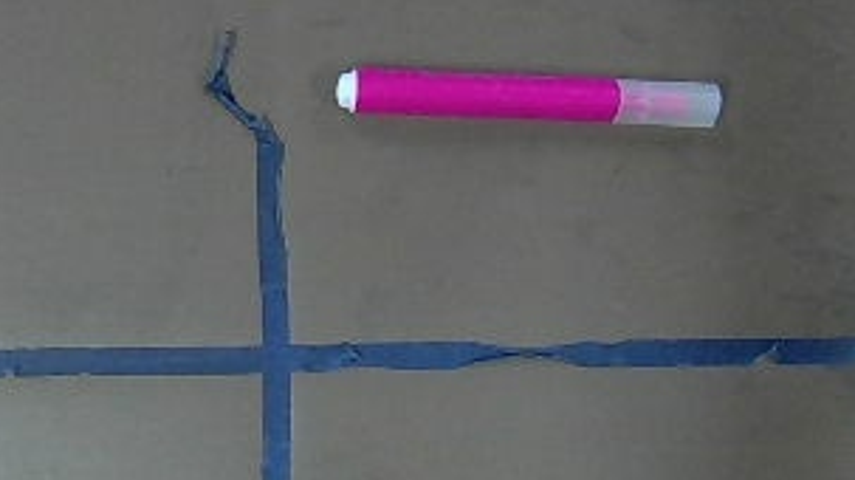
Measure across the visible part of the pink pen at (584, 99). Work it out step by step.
True size ≈ 13.5 cm
Edge pixels: (337, 88), (720, 106)
Apparent size = sqrt((720 - 337)^2 + (106 - 88)^2) = 383 px
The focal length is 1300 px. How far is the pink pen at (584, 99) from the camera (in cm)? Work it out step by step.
Distance = focal length * true size / apparent size = 1300 * 13.5 / 383 = 45.8 cm
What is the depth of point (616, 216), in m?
0.47
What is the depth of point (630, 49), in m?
0.47
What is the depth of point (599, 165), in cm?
47.0
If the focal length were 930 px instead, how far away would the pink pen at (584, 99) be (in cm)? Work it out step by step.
Distance = focal length * true size / apparent size = 930 * 13.5 / 383 = 32.8 cm
